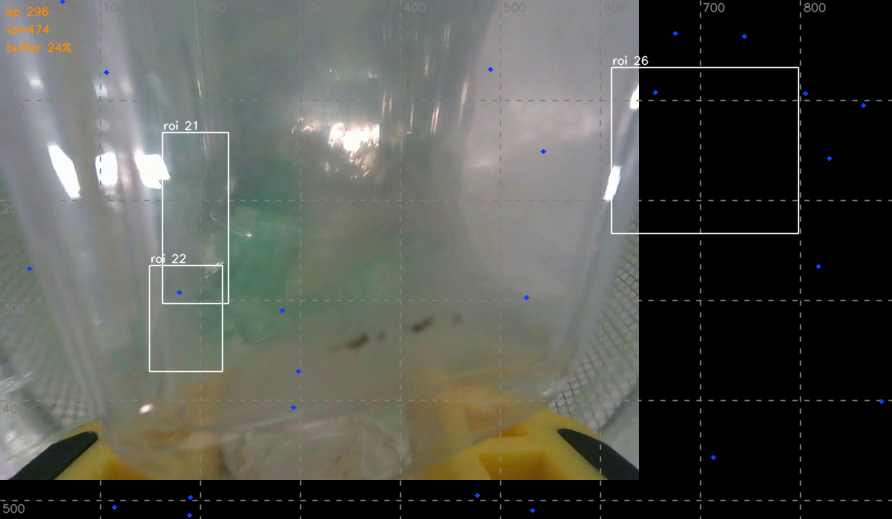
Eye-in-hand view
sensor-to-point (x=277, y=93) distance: 15.2 inches
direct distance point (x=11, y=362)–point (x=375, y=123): 16.6 inches
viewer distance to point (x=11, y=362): 14.2 inches
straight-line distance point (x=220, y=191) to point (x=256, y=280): 4.1 inches
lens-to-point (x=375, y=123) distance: 16.0 inches
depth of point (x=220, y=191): 16.9 inches
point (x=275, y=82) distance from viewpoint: 15.1 inches
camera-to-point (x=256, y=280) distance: 16.8 inches
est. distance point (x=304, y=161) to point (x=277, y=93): 2.8 inches
